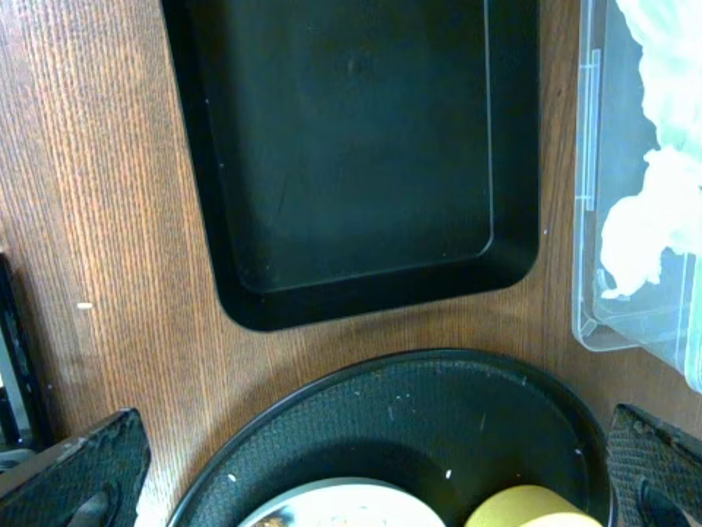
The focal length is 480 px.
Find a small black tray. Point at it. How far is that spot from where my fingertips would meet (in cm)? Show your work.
Where the fingertips would meet: pixel (377, 433), depth ≈ 9.5 cm
Small black tray: pixel (361, 100), depth ≈ 27.9 cm
Forward = object depth - fingertip depth = 27.9 - 9.5 = 18.4 cm
Right of the fingertips ≈ -1.1 cm
Down from the fingertips ≈ -13.1 cm
Total distance = √(forward² + right² + down²) = √(18.4² + (-1.1)² + (-13.1)²) = 22.6 cm
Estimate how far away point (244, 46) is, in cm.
25.6
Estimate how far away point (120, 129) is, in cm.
25.1
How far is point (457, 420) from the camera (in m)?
0.352
